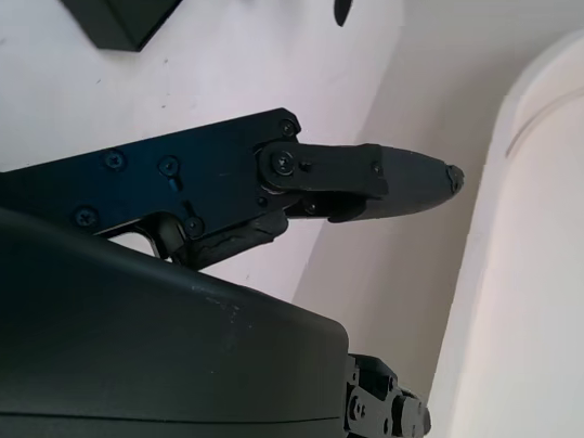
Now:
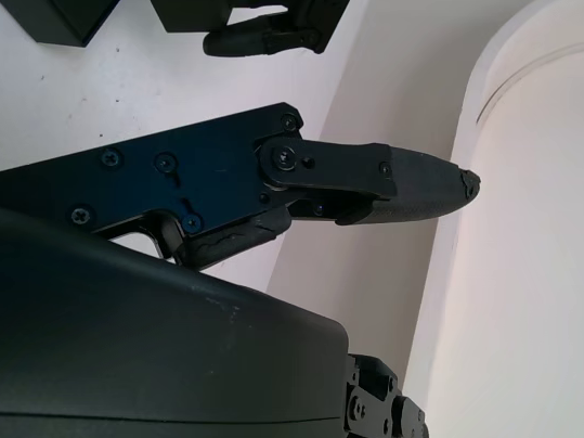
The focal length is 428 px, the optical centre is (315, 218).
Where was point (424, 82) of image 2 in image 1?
[455, 112]
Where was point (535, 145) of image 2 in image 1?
[568, 177]
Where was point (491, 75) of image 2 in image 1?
[523, 105]
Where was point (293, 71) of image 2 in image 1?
[326, 93]
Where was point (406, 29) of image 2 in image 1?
[439, 61]
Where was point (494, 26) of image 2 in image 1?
[528, 59]
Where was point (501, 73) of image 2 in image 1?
[533, 104]
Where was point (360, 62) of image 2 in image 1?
[392, 91]
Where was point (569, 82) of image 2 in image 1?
out of view
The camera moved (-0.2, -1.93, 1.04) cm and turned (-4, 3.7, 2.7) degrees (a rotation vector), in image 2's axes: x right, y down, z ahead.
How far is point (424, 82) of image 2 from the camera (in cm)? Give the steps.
In image 1: (455, 112)
Lens distortion: small
Without the rotation = (455, 112) rotated by (4, -3.7, -2.7) degrees = (422, 76)
Disparity in y = 76 − 82 = -6 px, too small to triangulate
Estimated depth ≈ 116.9 cm
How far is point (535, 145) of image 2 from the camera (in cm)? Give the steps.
In image 1: (568, 177)
Lens distortion: small
Without the rotation = (568, 177) rotated by (4, -3.7, -2.7) degrees = (531, 138)
Disparity in y = 138 − 145 = -7 px, too small to triangulate
Estimated depth ≈ 100.2 cm
